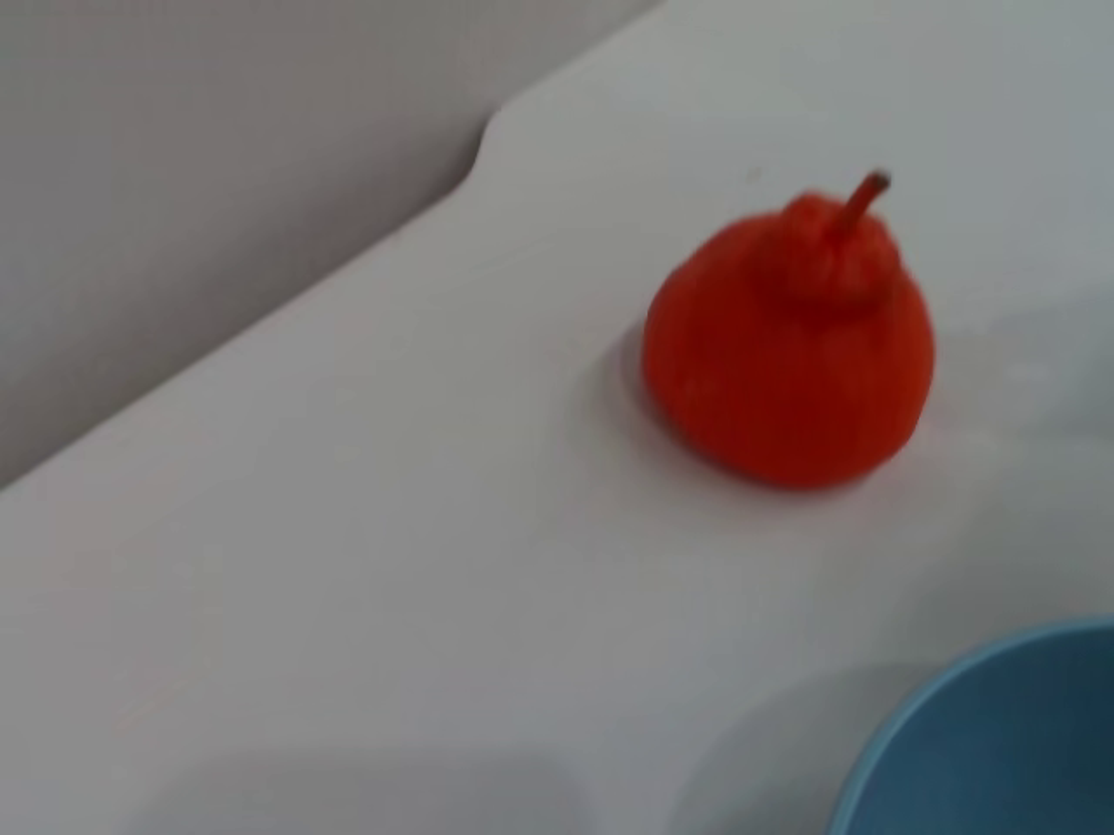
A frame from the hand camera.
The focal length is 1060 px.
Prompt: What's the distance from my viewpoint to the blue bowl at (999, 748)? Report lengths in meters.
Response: I'd say 0.236m.

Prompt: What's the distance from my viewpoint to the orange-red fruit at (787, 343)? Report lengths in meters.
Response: I'd say 0.286m.

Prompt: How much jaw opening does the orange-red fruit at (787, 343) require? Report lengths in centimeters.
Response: 8.1cm or so.

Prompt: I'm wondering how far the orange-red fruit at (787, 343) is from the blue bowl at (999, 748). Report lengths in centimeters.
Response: ~11.2cm

